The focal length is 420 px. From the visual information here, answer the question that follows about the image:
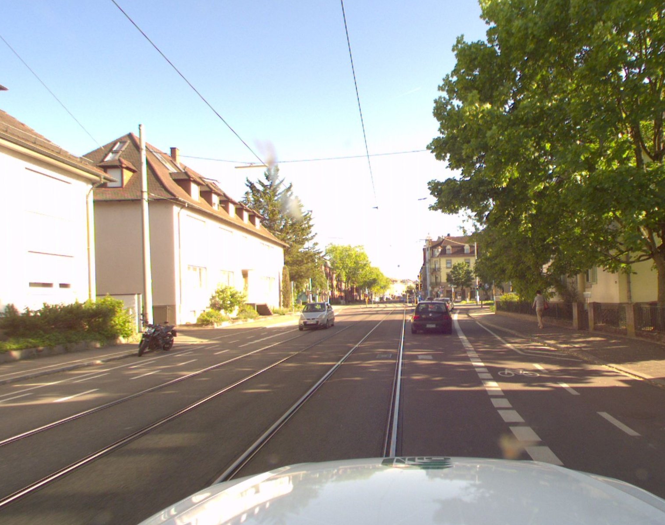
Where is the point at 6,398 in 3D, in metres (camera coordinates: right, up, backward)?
(-5.89, -2.54, -8.97)

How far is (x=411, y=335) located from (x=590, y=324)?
6.89m

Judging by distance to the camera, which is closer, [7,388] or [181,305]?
[7,388]

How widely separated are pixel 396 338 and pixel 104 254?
65.1 feet

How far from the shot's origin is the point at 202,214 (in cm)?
3082

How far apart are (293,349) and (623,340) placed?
33.1 ft

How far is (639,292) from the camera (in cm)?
1564

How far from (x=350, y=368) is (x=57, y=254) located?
576 inches

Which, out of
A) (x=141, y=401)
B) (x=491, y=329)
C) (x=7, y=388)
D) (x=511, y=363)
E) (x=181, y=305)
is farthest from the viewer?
(x=181, y=305)

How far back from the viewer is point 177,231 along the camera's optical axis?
27458 millimetres

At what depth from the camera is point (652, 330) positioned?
10.6 metres

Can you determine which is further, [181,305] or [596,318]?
[181,305]

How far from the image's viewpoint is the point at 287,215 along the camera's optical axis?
52.2 meters

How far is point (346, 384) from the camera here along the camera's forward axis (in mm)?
7498

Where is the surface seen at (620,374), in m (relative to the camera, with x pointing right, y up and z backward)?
(5.61, -2.14, -7.23)

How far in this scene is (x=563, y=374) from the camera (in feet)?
24.5

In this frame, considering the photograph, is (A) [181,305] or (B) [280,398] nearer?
(B) [280,398]

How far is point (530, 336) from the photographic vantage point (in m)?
14.4

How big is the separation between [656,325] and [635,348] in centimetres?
158

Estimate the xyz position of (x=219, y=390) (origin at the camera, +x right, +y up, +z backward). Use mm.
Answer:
(-1929, -2282, -7909)

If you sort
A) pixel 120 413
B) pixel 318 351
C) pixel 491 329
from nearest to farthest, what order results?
pixel 120 413 < pixel 318 351 < pixel 491 329

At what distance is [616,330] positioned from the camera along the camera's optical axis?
1243cm

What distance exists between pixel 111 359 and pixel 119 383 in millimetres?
5235
